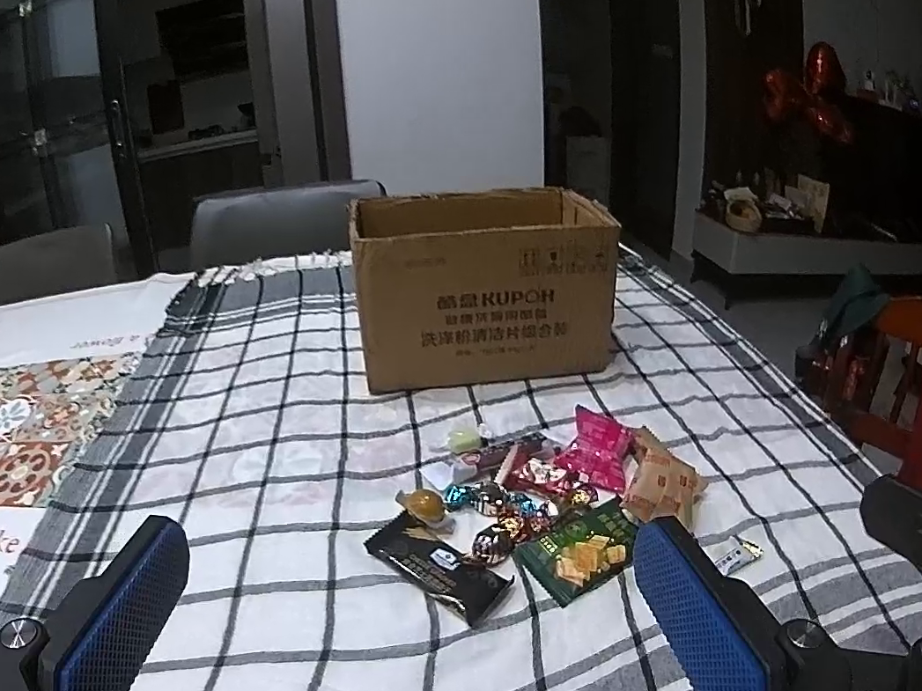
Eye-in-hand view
Tell me how wide the cardboard box located at (473, 286) is. (Unit: cm)
22.5

